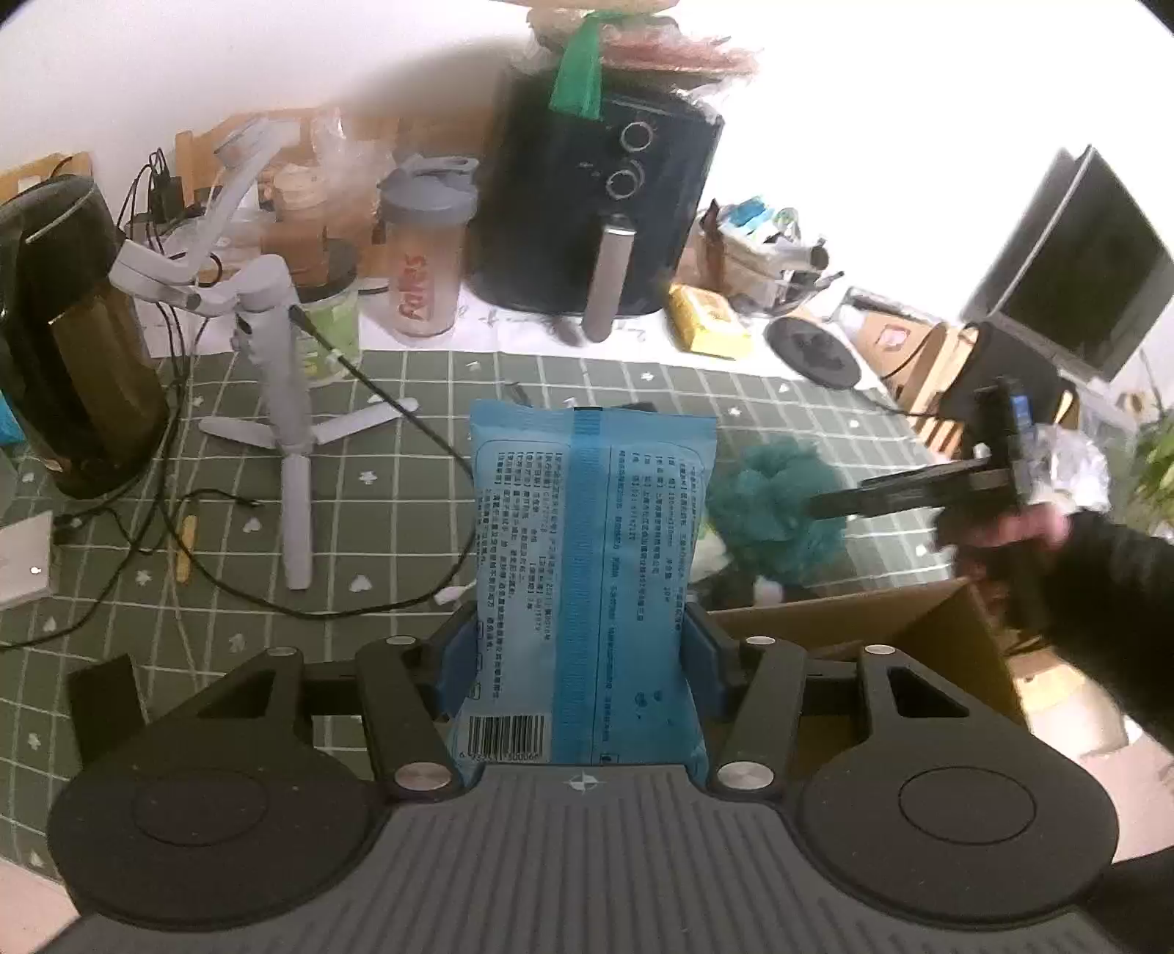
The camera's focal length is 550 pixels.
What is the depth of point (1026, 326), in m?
1.04
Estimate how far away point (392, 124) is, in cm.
66.4
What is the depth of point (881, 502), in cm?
34.1
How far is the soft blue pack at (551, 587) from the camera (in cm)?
13.7
